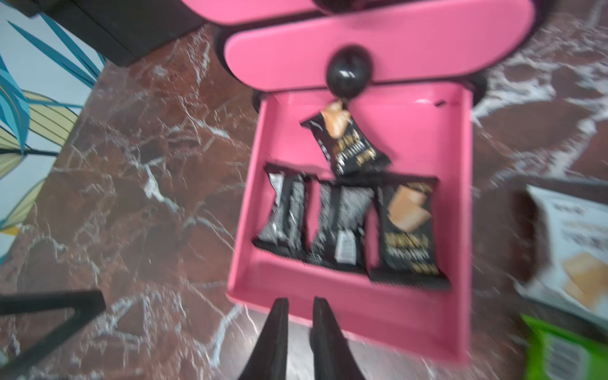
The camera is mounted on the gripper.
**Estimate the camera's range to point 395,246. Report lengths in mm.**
165 millimetres

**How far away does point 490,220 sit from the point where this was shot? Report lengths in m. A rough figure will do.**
0.17 metres

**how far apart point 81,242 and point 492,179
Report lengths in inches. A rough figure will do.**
19 inches

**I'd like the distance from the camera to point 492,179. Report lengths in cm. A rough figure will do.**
18 centimetres

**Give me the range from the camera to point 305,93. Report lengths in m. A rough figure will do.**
0.19 metres

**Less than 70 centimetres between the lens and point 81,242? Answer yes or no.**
Yes

